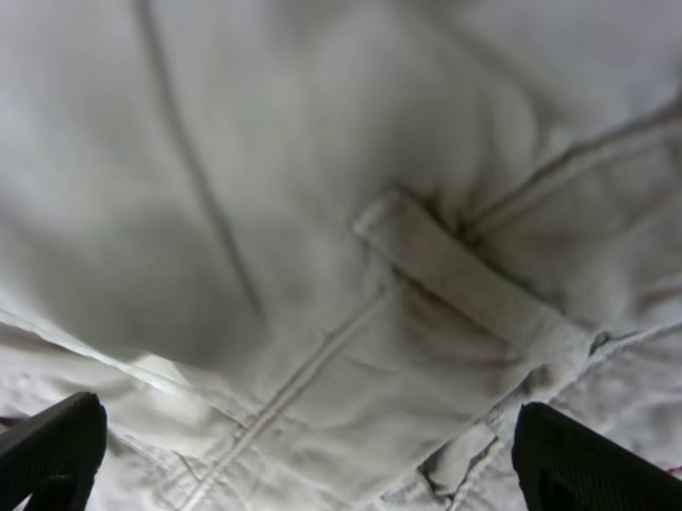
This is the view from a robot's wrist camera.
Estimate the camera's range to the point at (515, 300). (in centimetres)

11.4

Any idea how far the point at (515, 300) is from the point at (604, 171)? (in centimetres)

3.4

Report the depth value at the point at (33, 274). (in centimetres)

12.3

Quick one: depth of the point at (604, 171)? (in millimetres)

100

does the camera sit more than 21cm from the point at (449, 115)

no

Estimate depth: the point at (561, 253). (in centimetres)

10.9

